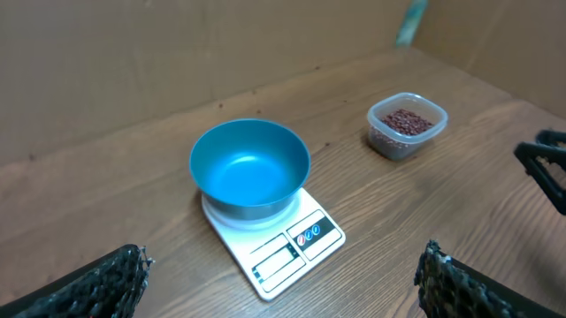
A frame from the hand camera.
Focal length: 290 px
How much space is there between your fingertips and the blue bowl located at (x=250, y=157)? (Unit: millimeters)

393 mm from the fingertips.

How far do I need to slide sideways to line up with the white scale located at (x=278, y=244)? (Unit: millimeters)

About 8 mm to the left.

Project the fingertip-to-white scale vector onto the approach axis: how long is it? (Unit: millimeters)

About 238 mm.

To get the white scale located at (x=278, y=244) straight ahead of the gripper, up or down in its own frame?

Move the gripper down.

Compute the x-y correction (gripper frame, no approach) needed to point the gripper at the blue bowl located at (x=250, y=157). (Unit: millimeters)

It's 56 mm to the left and 137 mm down in the gripper's frame.

